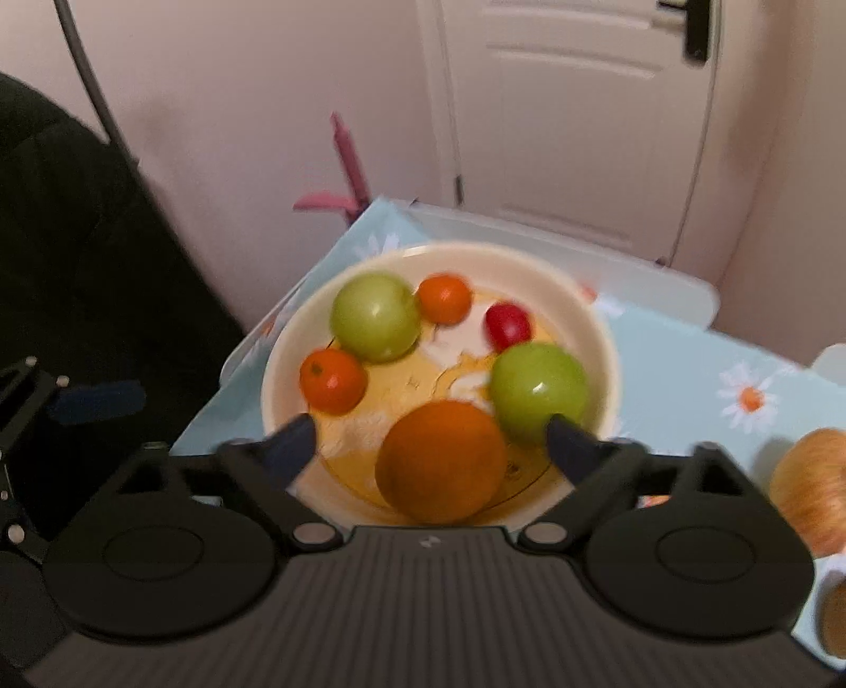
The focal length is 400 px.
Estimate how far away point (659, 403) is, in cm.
21.0
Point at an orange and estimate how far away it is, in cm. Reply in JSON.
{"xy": [444, 297], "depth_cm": 24.5}
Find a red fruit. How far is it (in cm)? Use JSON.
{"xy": [506, 321], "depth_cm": 23.0}
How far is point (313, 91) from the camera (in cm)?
72.6
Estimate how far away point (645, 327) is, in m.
0.245
